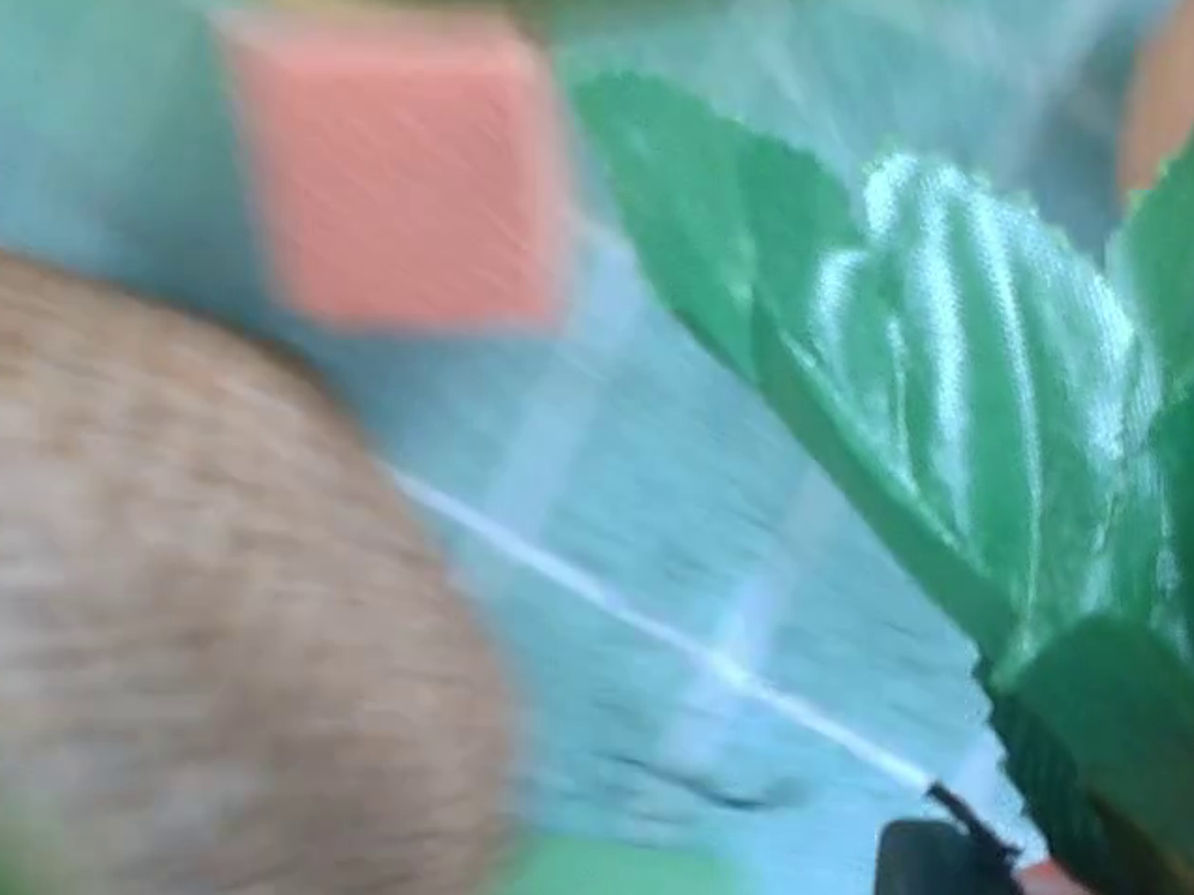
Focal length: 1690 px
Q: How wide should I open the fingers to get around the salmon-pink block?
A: Approx. 1.5 inches
